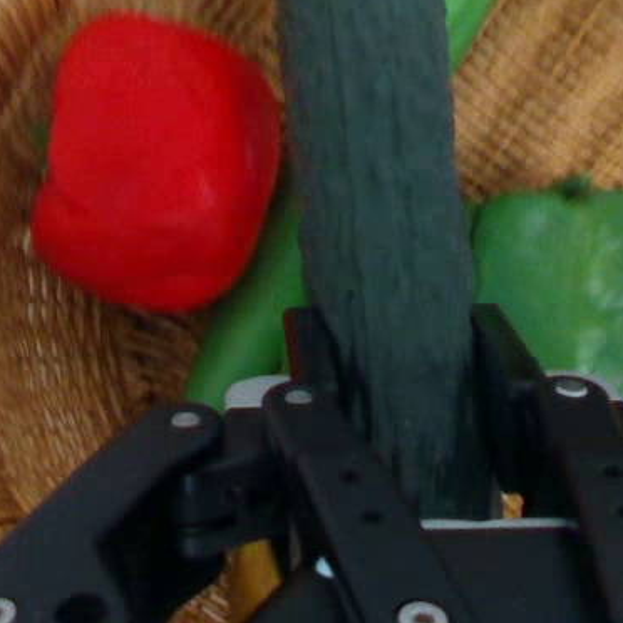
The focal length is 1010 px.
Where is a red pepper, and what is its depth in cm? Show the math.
Pixel: (156, 156)
Edge pixels: (130, 306), (187, 26)
Size in the image = √((187 - 130)² + (306 - 26)²) = 286 px
Physical size ≈ 8.0 cm
Depth = focal length × physical size / size in the image = 1010 × 8.0 / 286 = 28.3 cm
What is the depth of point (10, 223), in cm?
29.8
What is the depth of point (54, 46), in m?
0.295
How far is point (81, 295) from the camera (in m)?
0.315
